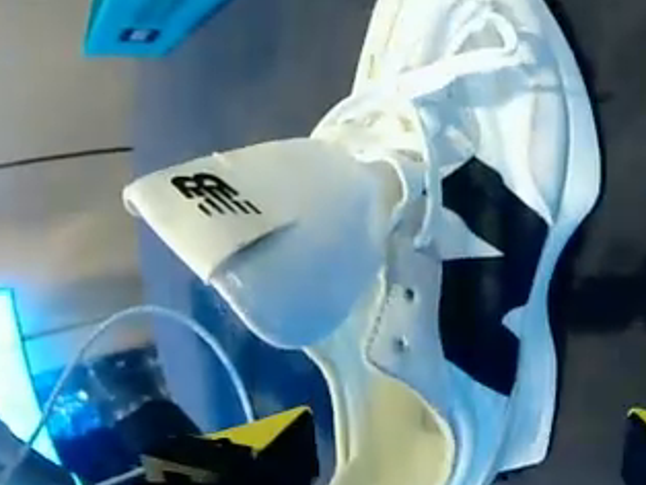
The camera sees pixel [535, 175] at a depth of 150 millimetres.
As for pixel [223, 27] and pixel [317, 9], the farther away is pixel [223, 27].
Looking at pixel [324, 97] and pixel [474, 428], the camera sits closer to pixel [474, 428].
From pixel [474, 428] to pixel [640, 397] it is 93 millimetres.
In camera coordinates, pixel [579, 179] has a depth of 157 millimetres.
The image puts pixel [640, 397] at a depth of 159 millimetres.
